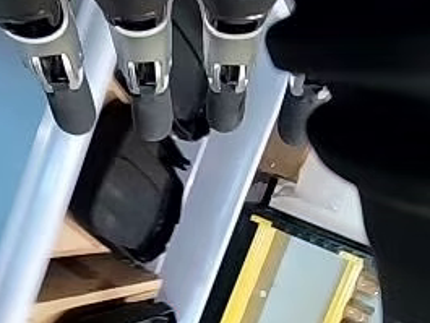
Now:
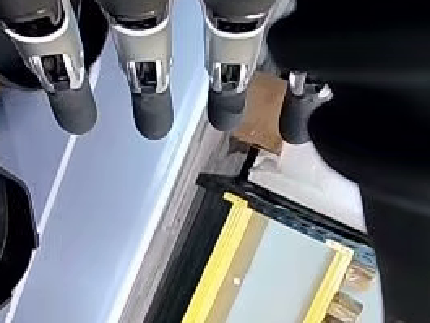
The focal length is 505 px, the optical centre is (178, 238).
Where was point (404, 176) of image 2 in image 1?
on the gripper
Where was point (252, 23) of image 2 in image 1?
on the gripper
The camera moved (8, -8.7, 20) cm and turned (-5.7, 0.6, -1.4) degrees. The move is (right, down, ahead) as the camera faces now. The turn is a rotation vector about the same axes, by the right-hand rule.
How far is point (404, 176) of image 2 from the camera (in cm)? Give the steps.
In image 1: it moves with the camera, so can't triangulate
Depth ≈ 5.9 cm
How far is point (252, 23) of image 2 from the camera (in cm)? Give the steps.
In image 1: it moves with the camera, so can't triangulate
Depth ≈ 13.9 cm
